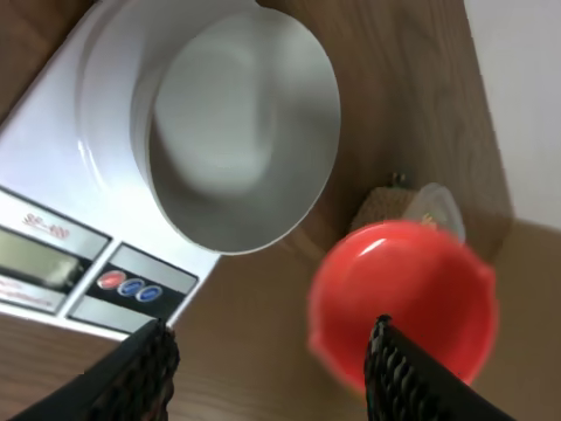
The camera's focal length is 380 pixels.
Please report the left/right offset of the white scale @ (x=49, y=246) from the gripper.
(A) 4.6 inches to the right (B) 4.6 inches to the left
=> B
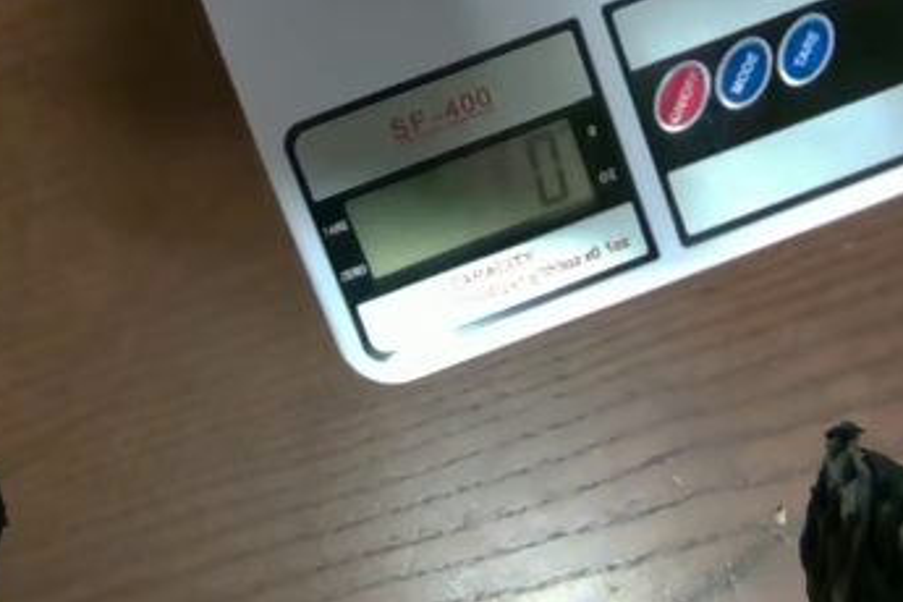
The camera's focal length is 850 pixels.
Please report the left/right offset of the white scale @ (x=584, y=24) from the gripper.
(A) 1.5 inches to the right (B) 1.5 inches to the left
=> A
